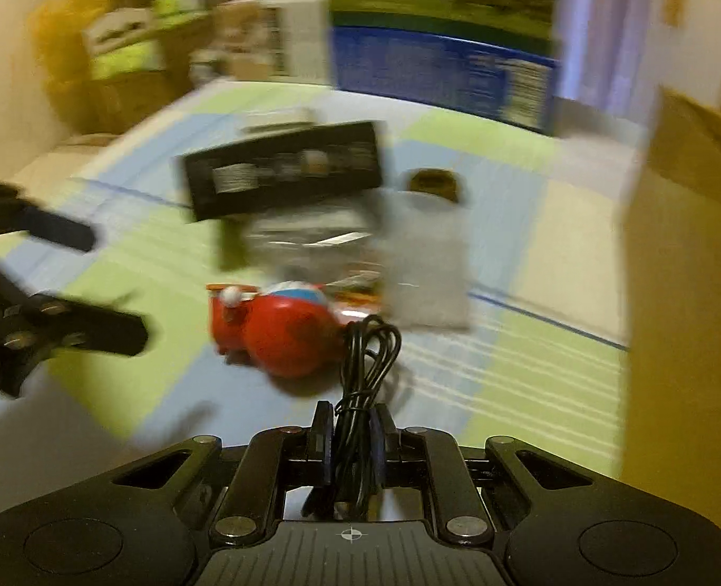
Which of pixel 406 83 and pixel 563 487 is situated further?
pixel 406 83

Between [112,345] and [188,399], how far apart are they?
6.5 cm

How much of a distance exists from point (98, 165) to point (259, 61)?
267 millimetres

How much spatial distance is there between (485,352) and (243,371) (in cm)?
12.5

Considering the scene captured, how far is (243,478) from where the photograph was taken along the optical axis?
68 millimetres

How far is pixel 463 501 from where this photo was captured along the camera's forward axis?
0.204 feet

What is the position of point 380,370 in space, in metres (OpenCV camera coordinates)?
(0.008, 0.029, 0.148)

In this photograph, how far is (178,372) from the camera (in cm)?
19.1

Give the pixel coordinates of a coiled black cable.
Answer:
[368,370]

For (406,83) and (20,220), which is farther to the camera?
(406,83)

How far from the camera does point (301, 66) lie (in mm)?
473

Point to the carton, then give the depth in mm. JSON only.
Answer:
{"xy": [283, 175], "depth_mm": 221}

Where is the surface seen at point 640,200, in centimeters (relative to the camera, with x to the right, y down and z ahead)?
(20.1, -7.0, 22.8)

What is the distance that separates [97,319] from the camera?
0.12 meters

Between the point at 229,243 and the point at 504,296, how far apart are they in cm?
18.3

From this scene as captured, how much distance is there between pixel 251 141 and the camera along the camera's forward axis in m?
0.21

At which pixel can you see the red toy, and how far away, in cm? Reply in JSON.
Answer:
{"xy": [278, 333], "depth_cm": 16.1}

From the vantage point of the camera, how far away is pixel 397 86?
0.43 m

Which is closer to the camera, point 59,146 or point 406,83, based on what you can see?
point 406,83

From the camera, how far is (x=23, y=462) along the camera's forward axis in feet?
0.47
